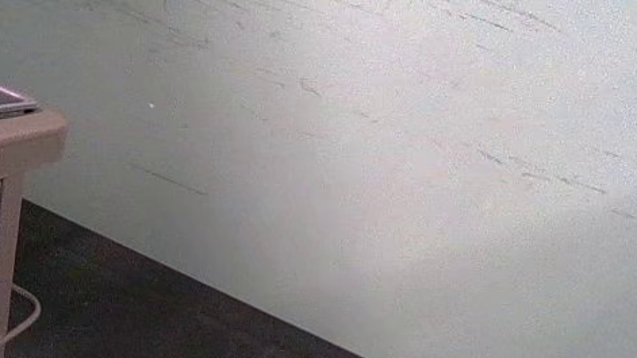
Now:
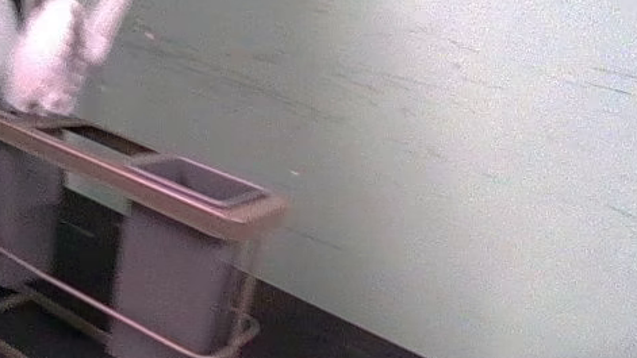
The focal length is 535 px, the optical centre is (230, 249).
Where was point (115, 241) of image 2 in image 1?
out of view
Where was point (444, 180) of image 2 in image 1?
[315, 118]
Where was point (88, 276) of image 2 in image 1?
out of view
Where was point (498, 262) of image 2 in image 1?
[368, 209]
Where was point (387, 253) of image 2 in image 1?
[254, 199]
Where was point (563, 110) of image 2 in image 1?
[439, 43]
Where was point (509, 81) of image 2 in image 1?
[386, 7]
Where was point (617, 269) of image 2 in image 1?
[482, 217]
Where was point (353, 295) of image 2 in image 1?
[218, 245]
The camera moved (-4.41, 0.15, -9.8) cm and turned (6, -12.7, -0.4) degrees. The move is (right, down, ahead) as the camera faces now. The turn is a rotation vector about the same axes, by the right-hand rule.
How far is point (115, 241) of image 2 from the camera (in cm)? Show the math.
Match in image 1: out of view, so can't triangulate
Estimated depth ≈ 57.9 cm
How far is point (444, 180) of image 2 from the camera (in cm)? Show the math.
Match in image 1: (315, 118)
Lens distortion: small
Without the rotation = (315, 118) rotated by (-6, 12.7, 0.4) degrees = (441, 171)
Disparity in y = 171 - 180 = -9 px, too small to triangulate
Estimated depth ≈ 72.7 cm
